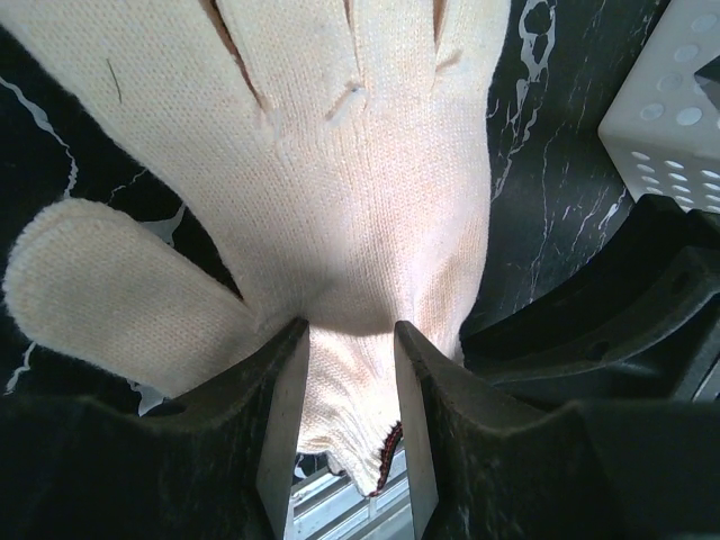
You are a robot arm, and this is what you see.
Prompt: how far apart the spot at pixel (128, 61) and the spot at pixel (644, 153)
In cm, please. Roughly is fine. Say it as you would aloud.
Response: twenty-three centimetres

Prompt: camera to the spot at pixel (154, 267) distance pls
In cm, please. Roughly is fine. Say it as you would aloud.
Response: eleven centimetres

Prompt: The spot at pixel (215, 133) is how far from the spot at pixel (504, 405), in cm? Roughly is fine. Say it as you would aloud.
Response: eight centimetres

Prompt: i need the depth for the spot at pixel (255, 221)
In cm, please. Roughly is fine. Say it as you would aloud.
Response: twelve centimetres

